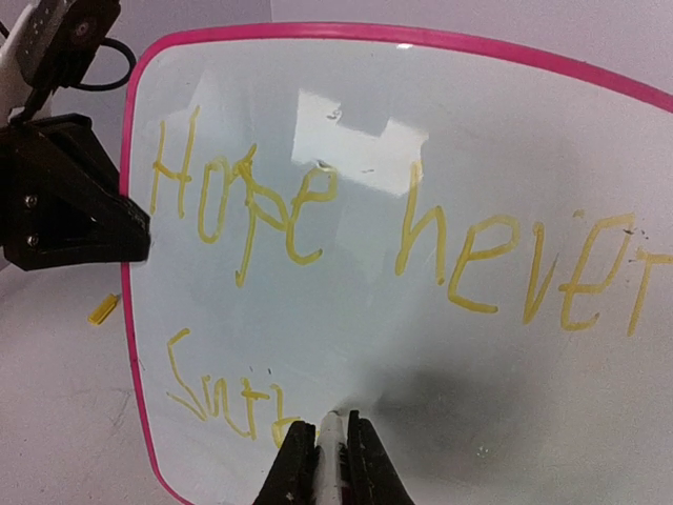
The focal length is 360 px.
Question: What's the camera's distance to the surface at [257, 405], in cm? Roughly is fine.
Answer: 16

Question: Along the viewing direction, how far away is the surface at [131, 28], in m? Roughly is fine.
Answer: 0.44

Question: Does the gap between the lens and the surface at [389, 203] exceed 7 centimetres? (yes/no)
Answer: Yes

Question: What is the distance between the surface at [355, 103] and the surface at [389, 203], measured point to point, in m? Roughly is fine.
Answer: 0.03

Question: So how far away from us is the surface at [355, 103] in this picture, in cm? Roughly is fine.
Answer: 11

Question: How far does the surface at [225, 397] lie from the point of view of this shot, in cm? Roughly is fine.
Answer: 16

